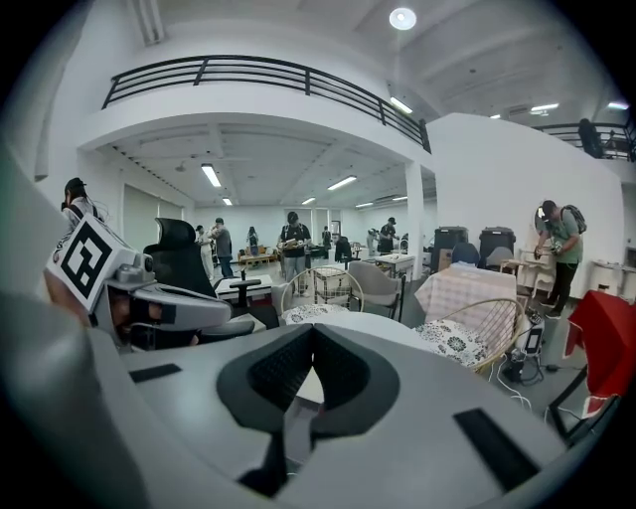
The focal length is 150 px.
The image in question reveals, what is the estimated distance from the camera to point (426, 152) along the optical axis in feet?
8.35

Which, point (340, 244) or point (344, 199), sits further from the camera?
point (344, 199)

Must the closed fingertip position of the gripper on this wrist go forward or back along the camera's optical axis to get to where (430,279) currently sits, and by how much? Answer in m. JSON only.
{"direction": "forward", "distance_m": 0.887}

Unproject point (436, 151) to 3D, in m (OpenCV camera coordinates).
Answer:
(2.854, -2.375, 2.554)

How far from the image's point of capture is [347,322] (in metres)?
0.56

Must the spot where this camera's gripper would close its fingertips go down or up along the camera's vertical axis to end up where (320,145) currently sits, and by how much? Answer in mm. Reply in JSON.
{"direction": "up", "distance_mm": 2037}

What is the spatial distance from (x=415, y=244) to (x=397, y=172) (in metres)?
2.19

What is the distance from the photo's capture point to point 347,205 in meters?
5.52

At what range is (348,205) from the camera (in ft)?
18.12

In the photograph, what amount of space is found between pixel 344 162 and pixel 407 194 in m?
1.60

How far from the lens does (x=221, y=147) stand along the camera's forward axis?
6.196ft

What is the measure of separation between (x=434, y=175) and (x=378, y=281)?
369.5 cm

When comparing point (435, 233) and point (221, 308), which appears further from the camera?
point (435, 233)

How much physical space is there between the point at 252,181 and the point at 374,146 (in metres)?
3.42

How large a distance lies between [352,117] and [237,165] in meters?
2.60

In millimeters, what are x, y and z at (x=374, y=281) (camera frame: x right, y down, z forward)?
(443, 222, 1077)

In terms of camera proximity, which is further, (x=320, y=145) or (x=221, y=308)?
(x=320, y=145)

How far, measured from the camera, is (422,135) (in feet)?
9.03

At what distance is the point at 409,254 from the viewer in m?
2.76

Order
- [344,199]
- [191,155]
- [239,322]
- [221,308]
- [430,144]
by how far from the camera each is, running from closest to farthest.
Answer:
[221,308]
[239,322]
[191,155]
[430,144]
[344,199]

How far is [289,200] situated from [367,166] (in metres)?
2.97

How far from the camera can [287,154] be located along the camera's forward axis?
271.3 cm

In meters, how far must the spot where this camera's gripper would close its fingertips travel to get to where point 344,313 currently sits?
0.57

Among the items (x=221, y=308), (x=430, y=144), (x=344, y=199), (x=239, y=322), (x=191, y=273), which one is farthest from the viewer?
(x=344, y=199)

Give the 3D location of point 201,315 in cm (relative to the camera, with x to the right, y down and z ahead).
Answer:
(-11.2, 6.2, 12.0)

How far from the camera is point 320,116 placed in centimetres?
152.2

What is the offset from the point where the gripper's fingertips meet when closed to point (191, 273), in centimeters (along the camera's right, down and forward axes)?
(-76.3, 8.0, 66.5)
